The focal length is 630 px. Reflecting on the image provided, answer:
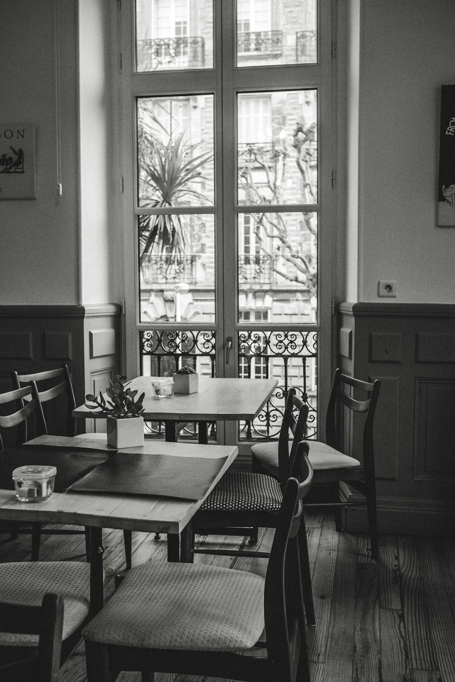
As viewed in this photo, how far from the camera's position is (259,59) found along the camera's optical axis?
3873 mm

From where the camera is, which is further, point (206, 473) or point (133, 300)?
point (133, 300)

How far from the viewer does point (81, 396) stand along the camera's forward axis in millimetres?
3721

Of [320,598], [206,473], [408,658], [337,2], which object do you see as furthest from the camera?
[337,2]

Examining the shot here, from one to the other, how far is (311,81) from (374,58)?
1.64 ft

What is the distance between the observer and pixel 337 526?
3.44 meters

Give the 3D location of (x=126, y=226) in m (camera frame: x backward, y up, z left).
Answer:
(-4.06, 0.74, 0.65)

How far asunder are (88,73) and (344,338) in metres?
2.18

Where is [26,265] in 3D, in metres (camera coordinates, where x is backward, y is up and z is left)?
(-3.77, 0.45, 1.20)

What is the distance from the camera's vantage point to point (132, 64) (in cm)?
396

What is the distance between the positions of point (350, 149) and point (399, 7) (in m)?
0.76

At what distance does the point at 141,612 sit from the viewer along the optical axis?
1.46 metres

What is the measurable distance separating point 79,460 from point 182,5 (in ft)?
10.5

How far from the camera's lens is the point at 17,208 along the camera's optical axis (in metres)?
3.76

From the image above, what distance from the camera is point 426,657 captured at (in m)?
2.20

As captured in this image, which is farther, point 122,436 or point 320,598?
point 320,598

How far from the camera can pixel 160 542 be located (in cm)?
319

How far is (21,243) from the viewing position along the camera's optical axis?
3770 millimetres

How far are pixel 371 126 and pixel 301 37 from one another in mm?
860

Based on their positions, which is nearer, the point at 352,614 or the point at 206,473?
the point at 206,473

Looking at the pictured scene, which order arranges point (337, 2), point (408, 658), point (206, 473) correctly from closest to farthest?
point (206, 473) → point (408, 658) → point (337, 2)

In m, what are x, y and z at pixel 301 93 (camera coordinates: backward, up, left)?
(-3.86, 1.51, -0.45)

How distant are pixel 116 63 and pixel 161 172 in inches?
28.7
